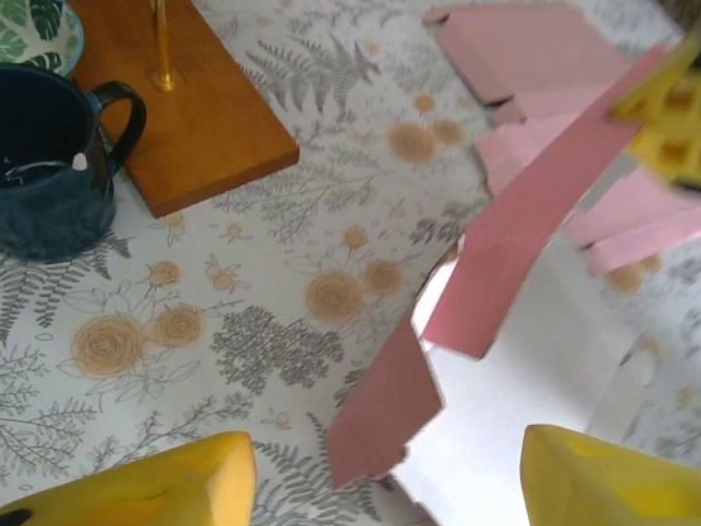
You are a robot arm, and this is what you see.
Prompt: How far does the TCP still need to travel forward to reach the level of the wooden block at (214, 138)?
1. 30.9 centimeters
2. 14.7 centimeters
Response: 1. 30.9 centimeters

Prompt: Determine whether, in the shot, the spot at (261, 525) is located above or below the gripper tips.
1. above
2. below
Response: 2. below

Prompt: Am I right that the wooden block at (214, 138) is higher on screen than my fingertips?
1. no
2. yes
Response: 2. yes

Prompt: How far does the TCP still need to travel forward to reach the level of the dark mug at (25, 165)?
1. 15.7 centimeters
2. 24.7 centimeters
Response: 2. 24.7 centimeters

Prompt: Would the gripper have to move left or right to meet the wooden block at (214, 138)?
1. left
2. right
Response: 1. left

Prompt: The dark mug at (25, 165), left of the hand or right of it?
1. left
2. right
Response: 1. left

